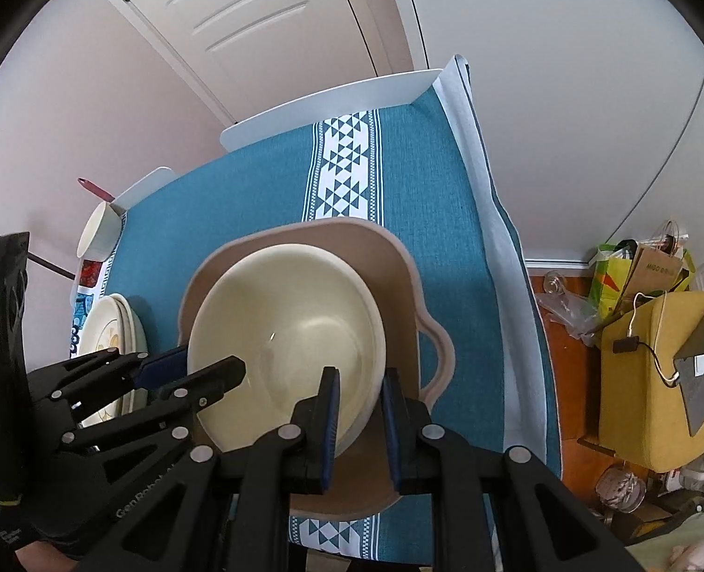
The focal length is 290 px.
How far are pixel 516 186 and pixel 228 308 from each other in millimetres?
595

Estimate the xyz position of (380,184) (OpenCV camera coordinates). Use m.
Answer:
(0.022, -0.081, 0.218)

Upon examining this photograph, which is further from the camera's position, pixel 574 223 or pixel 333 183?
pixel 574 223

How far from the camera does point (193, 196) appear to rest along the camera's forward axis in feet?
1.020

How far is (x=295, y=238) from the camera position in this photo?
154mm

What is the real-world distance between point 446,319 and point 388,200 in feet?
0.327

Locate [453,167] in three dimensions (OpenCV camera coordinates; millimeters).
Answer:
(77, -91, 196)

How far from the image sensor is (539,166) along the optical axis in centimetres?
43.9

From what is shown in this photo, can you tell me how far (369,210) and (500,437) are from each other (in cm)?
17.8

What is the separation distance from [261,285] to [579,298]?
33.26 inches

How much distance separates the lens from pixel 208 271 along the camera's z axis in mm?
171

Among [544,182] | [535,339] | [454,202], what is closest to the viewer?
[535,339]

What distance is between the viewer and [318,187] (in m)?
0.240

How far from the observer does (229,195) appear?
0.282 m

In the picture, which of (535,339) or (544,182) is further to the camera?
(544,182)

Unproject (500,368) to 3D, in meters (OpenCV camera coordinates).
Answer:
(0.085, 0.046, 0.143)

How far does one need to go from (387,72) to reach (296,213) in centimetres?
112.0

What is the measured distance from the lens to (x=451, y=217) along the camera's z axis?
0.186 m

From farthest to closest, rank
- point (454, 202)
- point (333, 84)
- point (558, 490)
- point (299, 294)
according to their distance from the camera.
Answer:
point (333, 84) → point (454, 202) → point (299, 294) → point (558, 490)

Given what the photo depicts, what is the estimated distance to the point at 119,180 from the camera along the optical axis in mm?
726

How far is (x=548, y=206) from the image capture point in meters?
0.532

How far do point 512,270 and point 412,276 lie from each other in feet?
0.178

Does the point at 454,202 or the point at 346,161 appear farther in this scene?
the point at 346,161
